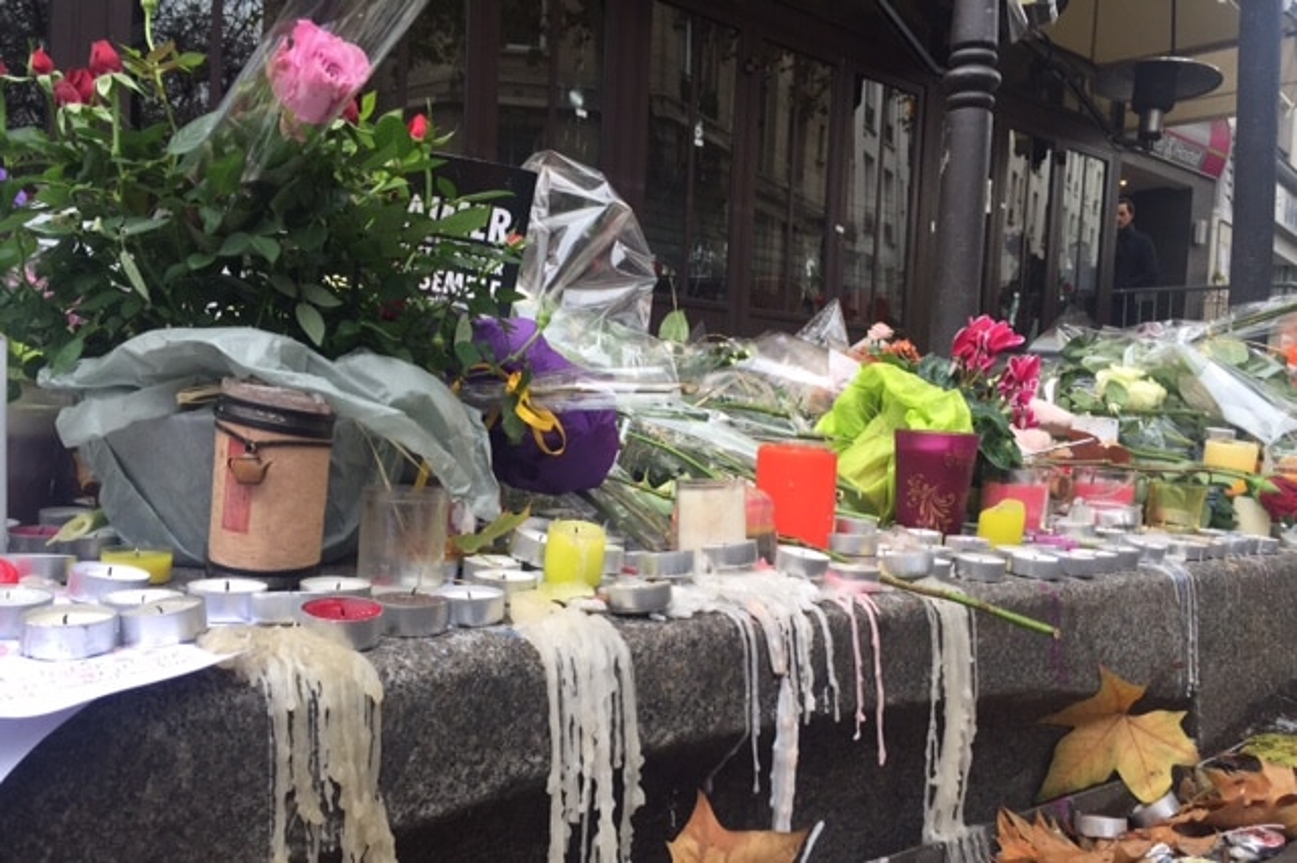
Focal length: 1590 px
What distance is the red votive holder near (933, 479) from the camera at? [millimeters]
1056 millimeters
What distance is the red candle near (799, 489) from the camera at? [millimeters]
971 millimeters
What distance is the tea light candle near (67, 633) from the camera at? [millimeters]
660 millimeters
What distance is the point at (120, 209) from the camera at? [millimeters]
794 millimeters
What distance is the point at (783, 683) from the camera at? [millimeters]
812 millimeters
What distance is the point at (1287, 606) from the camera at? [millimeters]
1224 millimeters
